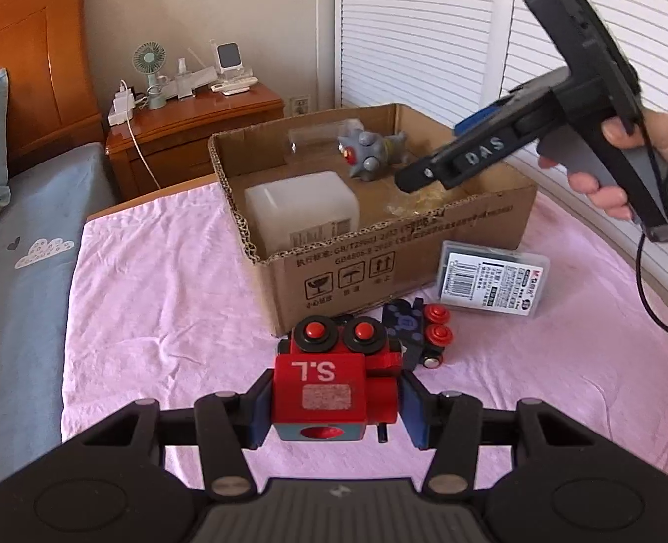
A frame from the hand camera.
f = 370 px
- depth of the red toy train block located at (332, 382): 129mm
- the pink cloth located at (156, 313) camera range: 291mm
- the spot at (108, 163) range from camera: 824mm
